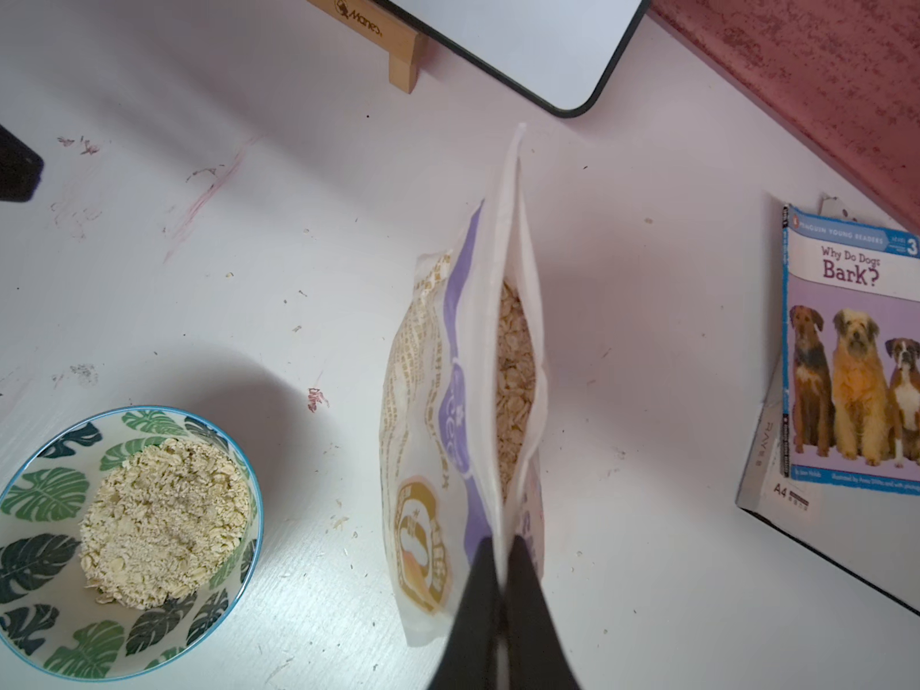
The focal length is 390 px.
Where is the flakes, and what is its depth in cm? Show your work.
Pixel: (164, 520)
Opposite edges: (105, 477), (214, 572)
Size in the image = √((214 - 105)² + (572 - 477)²) = 145 px
Actual size ≈ 8.1 cm
Distance from the camera = focal length · actual size / size in the image = 390 · 8.1 / 145 = 21.8 cm
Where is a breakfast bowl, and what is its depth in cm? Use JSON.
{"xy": [42, 495], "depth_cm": 20.1}
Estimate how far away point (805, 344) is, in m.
0.339
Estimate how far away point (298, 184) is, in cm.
29.8
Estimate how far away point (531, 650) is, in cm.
6.2
